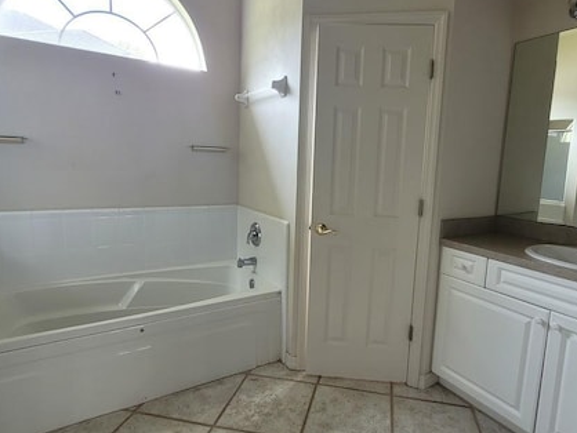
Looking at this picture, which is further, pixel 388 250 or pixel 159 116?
pixel 159 116

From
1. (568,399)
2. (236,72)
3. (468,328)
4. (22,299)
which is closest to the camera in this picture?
(568,399)

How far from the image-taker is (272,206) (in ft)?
7.71

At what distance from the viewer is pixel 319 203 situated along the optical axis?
1.93 meters

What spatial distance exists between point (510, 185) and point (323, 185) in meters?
1.14

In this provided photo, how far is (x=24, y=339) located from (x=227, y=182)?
161 centimetres

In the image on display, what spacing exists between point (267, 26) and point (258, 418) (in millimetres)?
2298

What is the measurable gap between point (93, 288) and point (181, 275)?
550 mm

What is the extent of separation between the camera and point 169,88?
102 inches

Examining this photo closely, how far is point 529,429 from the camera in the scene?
151 cm

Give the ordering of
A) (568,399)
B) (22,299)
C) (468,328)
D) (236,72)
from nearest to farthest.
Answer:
(568,399) → (468,328) → (22,299) → (236,72)

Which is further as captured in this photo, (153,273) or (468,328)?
(153,273)

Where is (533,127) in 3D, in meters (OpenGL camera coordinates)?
(1.40, 0.51, -1.85)

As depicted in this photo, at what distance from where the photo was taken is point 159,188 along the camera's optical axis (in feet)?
8.83

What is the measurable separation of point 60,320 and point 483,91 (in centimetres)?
287

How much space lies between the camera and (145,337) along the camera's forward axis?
1872 mm

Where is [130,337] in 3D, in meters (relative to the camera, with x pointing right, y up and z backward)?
(-0.76, -0.59, -1.84)

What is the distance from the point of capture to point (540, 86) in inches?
71.1

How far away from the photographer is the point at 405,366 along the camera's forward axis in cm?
201

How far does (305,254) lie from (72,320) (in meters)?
1.52

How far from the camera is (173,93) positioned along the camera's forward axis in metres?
2.61

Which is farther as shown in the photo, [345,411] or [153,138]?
[153,138]

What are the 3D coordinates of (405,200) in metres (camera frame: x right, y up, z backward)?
(0.64, 0.09, -1.85)
